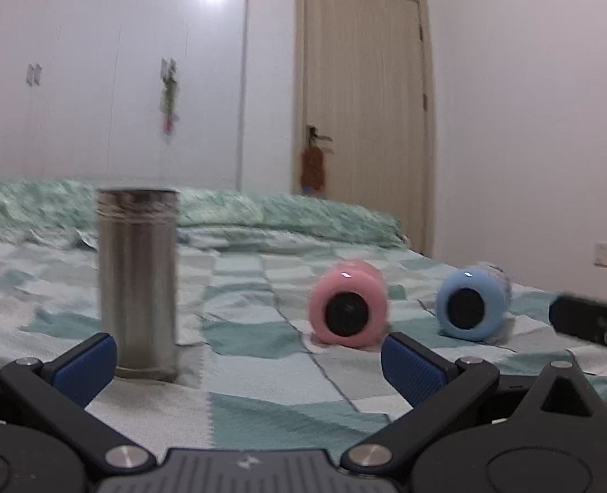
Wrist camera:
how much farther the spot at pixel 598,260 is than the spot at pixel 162,302: 1.04 m.
real distance the spot at pixel 162,302 to the spot at pixel 291,334: 0.17 m.
the spot at pixel 373,356-to-spot at pixel 395,154 depth gap: 2.11 m.
the spot at pixel 203,39 range from camera: 2.18 m.
real distance the spot at pixel 203,39 to the spot at pixel 598,260: 2.31 m.
the spot at pixel 73,7 camera range: 1.97 m.
the spot at pixel 291,334 distance from lens: 0.42 m.
